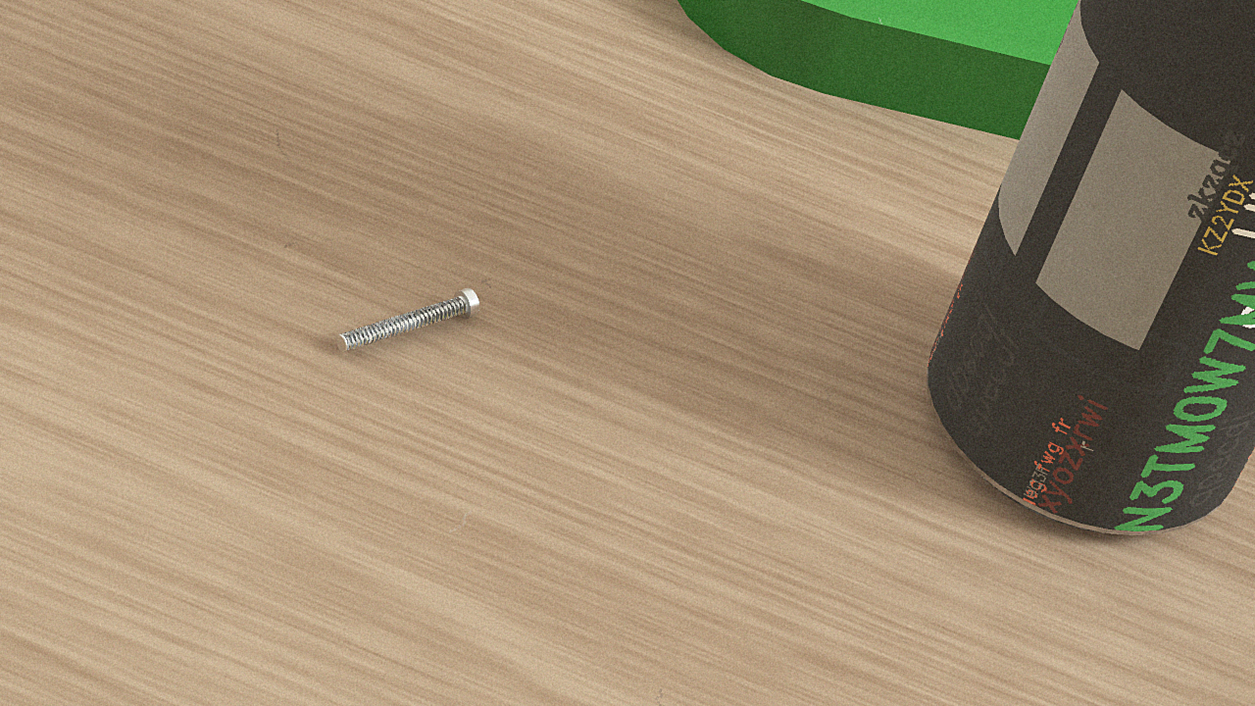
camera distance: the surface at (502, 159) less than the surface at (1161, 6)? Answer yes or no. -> No
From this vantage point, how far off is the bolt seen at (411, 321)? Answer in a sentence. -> That's 46.9 cm.
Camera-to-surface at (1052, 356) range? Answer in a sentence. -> It's about 45.4 cm away.
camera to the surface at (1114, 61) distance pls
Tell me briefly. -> About 42.7 cm from the camera.
